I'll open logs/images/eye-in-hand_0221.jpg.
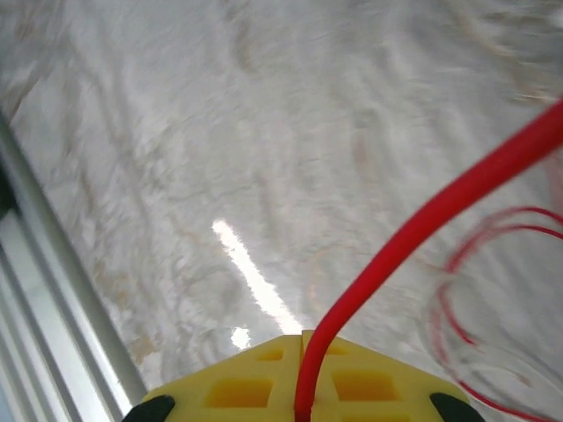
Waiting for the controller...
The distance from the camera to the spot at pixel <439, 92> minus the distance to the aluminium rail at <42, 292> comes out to -8.9cm.
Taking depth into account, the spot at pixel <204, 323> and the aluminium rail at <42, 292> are 12.9cm apart.
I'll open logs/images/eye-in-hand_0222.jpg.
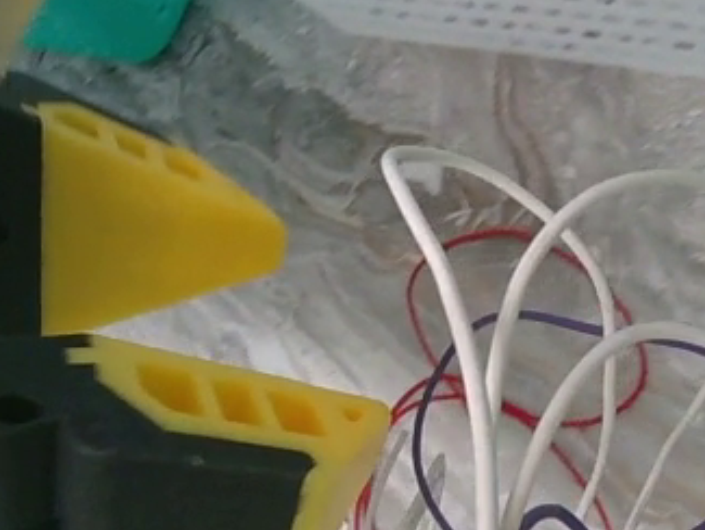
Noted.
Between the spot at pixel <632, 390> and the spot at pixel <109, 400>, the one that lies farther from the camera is the spot at pixel <632, 390>.
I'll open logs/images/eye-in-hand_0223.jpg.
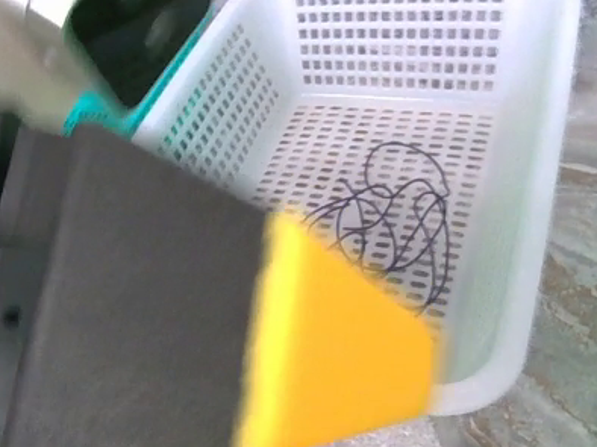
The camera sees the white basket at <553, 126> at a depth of 34.0cm.
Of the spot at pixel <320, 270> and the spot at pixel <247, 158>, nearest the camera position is the spot at pixel <320, 270>.
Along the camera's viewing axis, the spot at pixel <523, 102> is 46.4cm out.
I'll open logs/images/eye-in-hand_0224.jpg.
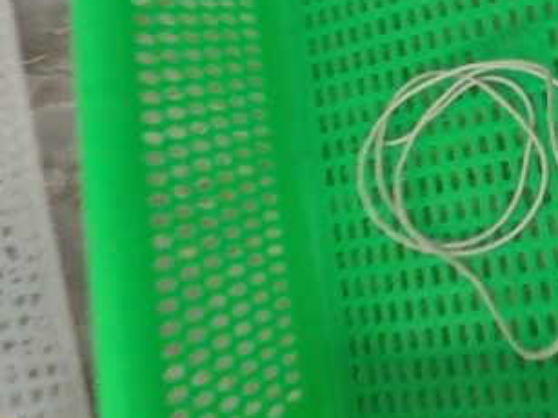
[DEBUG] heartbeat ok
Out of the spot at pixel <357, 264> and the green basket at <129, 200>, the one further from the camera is the spot at pixel <357, 264>.
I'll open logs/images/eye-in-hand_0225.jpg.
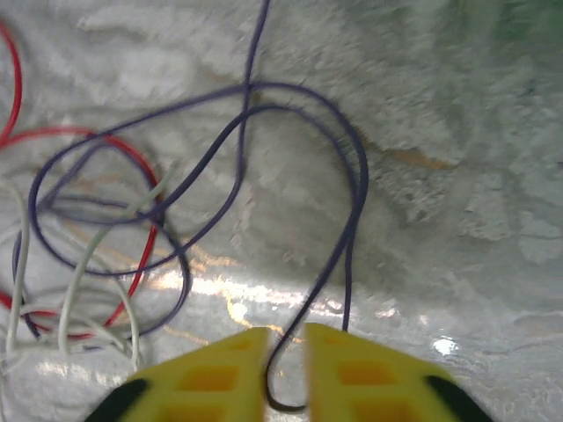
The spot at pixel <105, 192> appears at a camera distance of 11.7cm.
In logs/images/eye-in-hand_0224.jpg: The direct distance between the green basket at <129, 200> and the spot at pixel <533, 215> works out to 14.4cm.
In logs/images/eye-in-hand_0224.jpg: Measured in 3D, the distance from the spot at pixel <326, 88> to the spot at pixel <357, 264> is 7.6cm.
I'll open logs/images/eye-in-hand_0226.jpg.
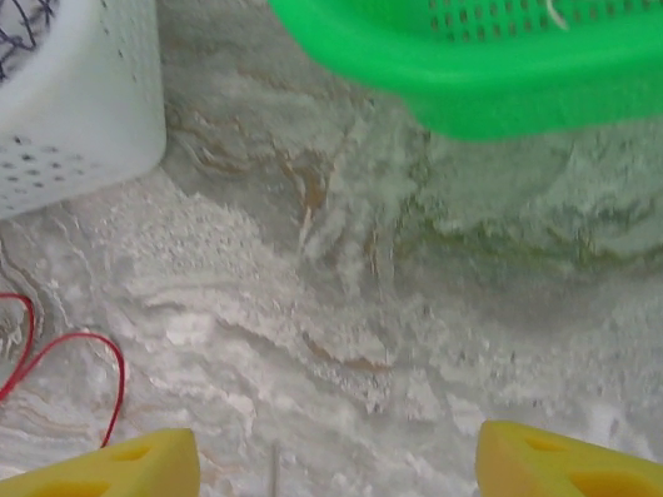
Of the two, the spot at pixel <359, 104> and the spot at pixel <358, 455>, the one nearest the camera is the spot at pixel <358, 455>.
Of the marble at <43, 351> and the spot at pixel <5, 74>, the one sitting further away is the spot at pixel <5, 74>.
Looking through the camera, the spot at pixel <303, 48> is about 13.3cm away.
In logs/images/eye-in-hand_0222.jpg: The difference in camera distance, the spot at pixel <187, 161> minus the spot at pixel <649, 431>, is -3.8cm.
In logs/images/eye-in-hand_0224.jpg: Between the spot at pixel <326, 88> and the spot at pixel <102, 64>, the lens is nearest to the spot at pixel <102, 64>.
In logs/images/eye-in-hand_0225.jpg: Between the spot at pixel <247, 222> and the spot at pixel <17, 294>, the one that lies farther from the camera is the spot at pixel <17, 294>.
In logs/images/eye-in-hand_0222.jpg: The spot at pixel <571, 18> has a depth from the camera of 27.0cm.
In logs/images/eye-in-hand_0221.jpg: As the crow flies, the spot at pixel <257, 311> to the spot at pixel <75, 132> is 18.4cm.
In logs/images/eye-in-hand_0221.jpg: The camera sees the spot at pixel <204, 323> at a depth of 22.4cm.
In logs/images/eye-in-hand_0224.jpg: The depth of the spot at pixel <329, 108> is 30.1cm.
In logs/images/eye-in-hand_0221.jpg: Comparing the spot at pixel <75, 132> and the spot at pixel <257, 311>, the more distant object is the spot at pixel <75, 132>.
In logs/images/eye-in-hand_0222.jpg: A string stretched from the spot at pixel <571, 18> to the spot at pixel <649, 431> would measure 13.4cm.
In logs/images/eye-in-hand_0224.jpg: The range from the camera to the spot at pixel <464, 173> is 27.2cm.
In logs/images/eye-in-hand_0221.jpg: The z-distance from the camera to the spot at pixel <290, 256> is 20.7cm.
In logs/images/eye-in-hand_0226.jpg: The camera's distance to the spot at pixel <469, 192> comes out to 20.6cm.
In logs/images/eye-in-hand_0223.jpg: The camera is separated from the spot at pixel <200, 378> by 7.7cm.
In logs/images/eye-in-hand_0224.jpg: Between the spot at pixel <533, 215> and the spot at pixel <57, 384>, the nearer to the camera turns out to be the spot at pixel <533, 215>.
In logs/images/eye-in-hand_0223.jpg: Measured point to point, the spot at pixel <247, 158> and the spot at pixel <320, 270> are 43.0cm apart.
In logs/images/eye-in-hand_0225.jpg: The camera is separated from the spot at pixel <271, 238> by 11.2cm.
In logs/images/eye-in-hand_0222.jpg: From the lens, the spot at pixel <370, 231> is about 32.7cm away.
